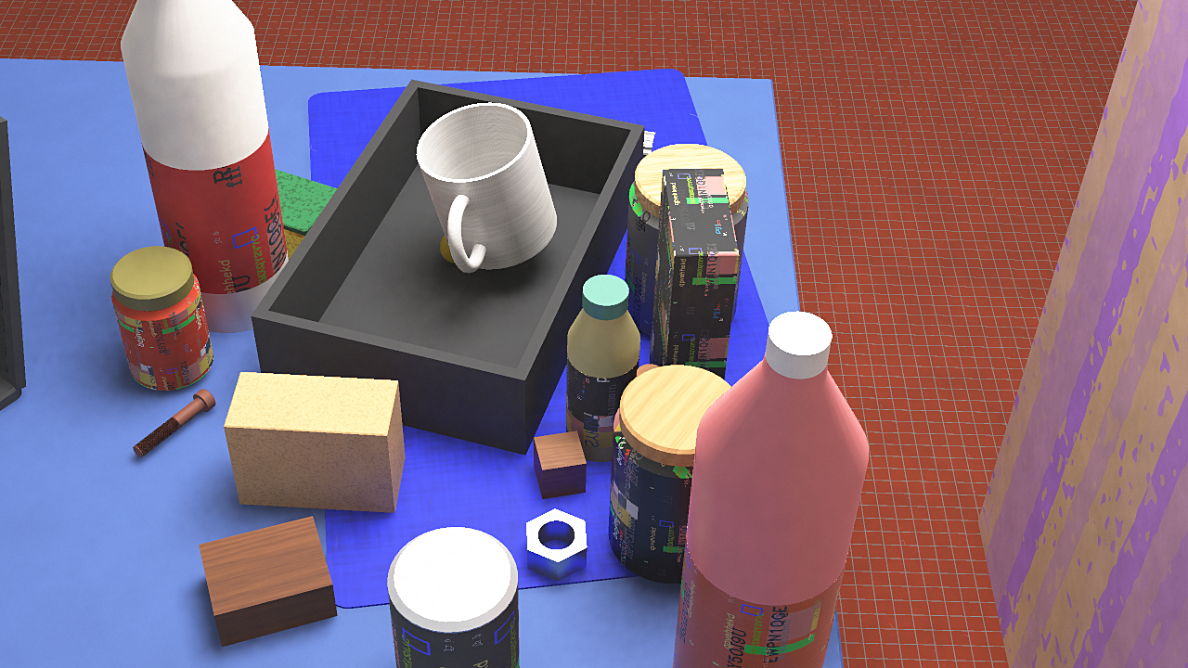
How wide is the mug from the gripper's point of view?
8.4 centimeters
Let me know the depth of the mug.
113.1 centimeters
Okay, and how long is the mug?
12.5 centimeters
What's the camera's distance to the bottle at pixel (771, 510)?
76.2 centimeters
